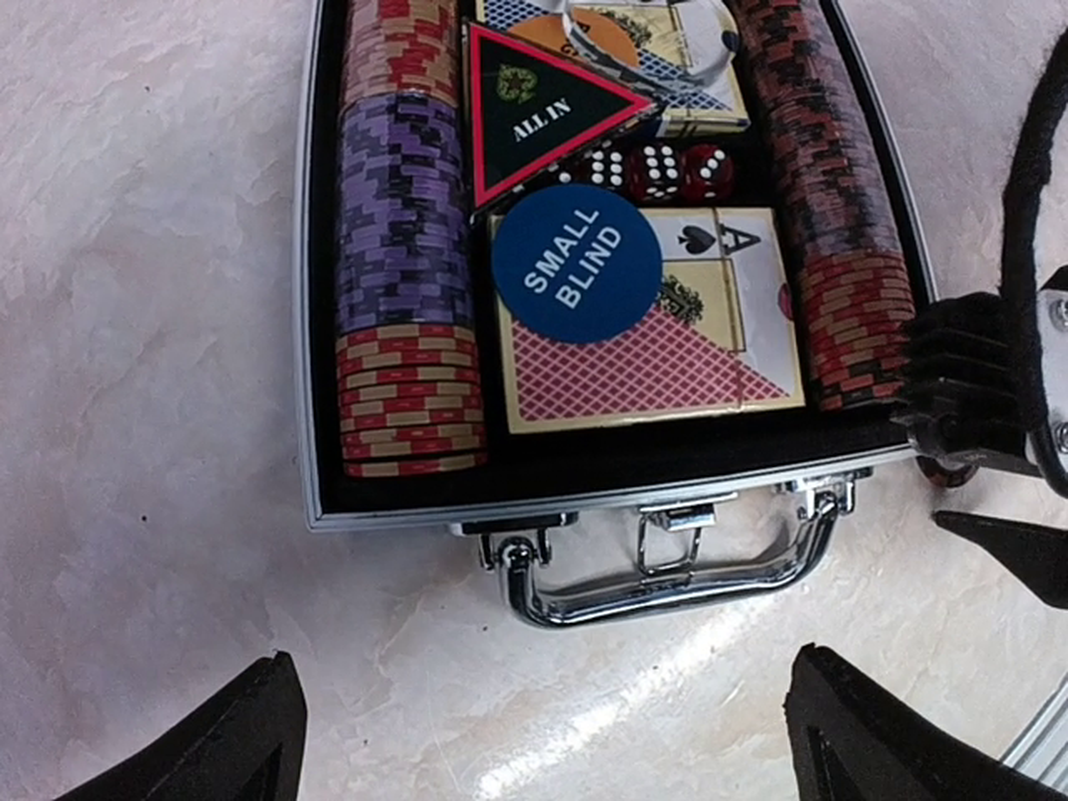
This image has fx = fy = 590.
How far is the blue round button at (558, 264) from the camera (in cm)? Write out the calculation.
Actual size ≈ 4.8 cm
Edge pixels: (493, 264), (661, 264)
Size in the image = 661 - 493 = 168 px
Distance = focal length × actual size / size in the image = 590 × 4.8 / 168 = 16.9 cm
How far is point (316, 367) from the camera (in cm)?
15.3
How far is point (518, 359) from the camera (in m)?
0.162
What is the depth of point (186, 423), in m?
0.179
